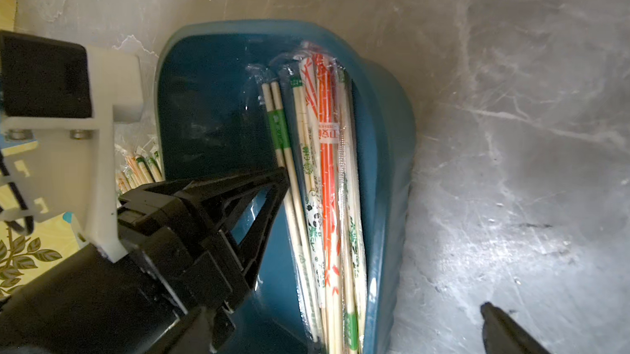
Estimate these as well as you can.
Before grasping the dark teal plastic tray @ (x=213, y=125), what lateral and vertical alignment move is needed? Answer in centimeters. No need to be exact.
Move 9cm left and 1cm up to align with the dark teal plastic tray.
